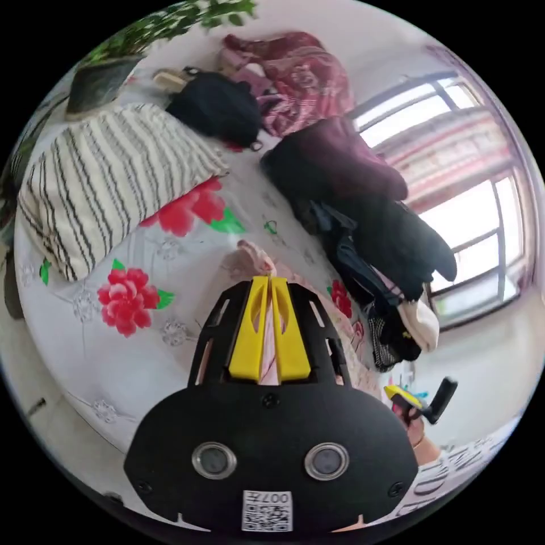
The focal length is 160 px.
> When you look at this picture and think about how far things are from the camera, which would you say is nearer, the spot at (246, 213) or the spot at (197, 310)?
The spot at (197, 310).
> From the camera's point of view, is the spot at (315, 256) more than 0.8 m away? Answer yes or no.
No.
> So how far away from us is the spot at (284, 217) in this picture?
0.414 m.
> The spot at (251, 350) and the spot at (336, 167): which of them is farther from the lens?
The spot at (336, 167).
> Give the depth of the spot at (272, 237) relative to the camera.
0.352 m.
